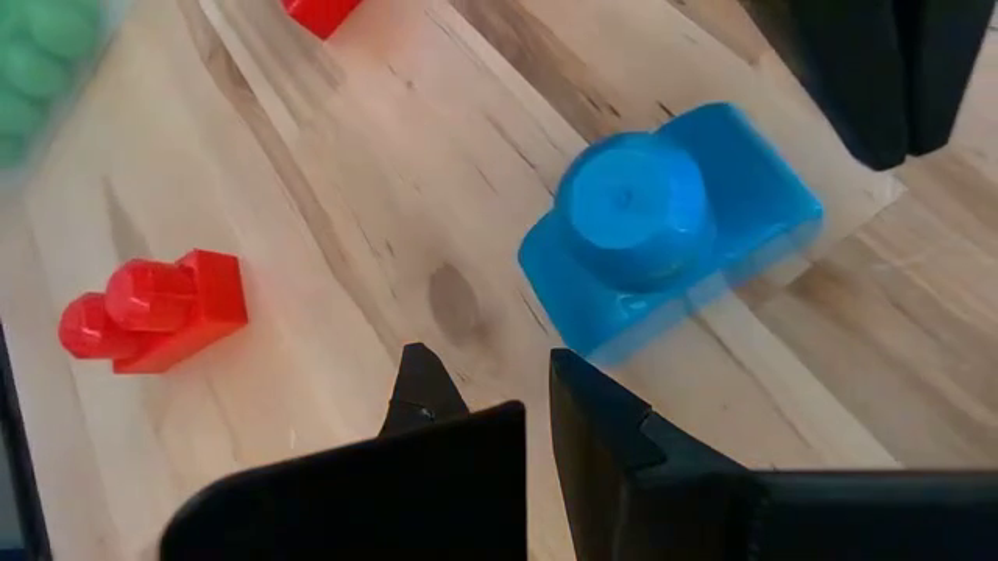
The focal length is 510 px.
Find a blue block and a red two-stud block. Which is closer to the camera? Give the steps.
Blue block: at (688, 208), depth ~ 8.3 cm
Red two-stud block: at (172, 304), depth ~ 18.9 cm
Compare the depths: 8.3 < 18.9
Closer to the camera: blue block
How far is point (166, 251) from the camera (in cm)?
24.0
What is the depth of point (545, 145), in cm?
15.8
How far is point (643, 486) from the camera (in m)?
0.055
